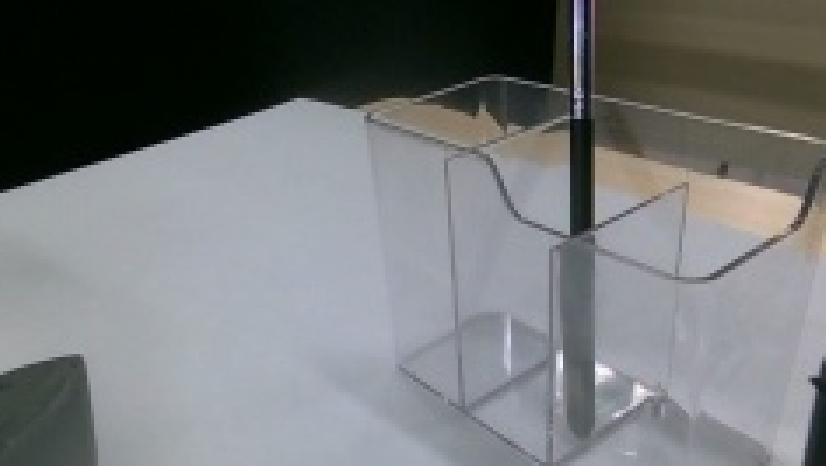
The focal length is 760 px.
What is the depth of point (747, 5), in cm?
135.4
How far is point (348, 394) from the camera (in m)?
0.288
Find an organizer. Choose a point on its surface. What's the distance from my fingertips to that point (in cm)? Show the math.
Where the fingertips would meet: pixel (440, 379), depth ≈ 11.2 cm
Organizer: pixel (603, 303), depth ≈ 19.1 cm
Ahead = object depth - fingertip depth = 19.1 - 11.2 = 7.9 cm
Right of the fingertips ≈ 4.7 cm
Down from the fingertips ≈ -1.5 cm
Straight-line distance = sqrt(ahead^2 + right^2 + down^2) = sqrt(7.9^2 + 4.7^2 + (-1.5)^2) = 9.3 cm
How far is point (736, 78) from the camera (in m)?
1.423
